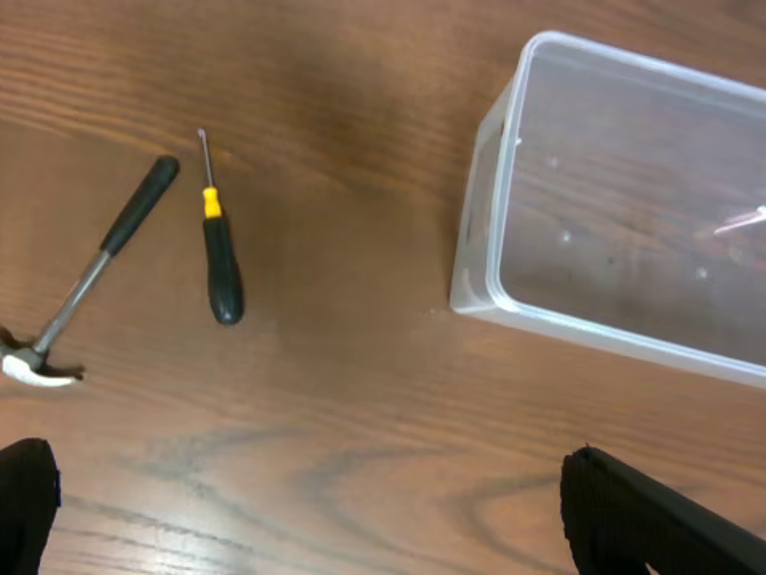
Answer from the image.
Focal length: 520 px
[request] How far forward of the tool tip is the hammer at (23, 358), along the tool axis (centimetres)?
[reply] 21.1 cm
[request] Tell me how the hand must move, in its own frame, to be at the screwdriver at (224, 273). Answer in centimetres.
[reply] Left by 6.1 cm, down by 7.8 cm, forward by 25.9 cm
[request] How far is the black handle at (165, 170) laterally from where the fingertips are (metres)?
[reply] Left by 0.107 m
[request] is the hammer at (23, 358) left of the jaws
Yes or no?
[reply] Yes
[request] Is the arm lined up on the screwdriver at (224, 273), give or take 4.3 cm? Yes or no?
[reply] No
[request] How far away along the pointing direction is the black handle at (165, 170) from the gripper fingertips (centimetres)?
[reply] 30.5 cm
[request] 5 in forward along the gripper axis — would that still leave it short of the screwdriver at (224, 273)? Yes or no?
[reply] Yes
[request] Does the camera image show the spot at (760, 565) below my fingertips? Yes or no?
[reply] Yes
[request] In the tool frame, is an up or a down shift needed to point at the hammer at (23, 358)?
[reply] Down
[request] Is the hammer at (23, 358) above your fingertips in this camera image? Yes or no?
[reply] Yes
